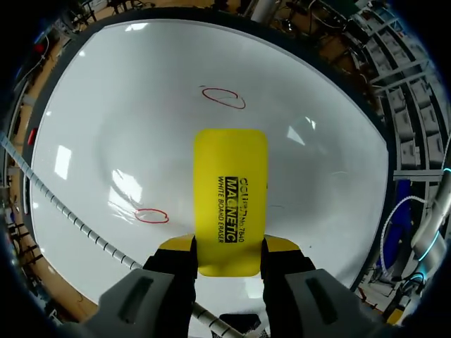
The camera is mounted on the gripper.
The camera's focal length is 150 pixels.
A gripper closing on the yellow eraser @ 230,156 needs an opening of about 42 mm.
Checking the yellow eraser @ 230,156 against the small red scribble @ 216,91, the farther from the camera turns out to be the small red scribble.
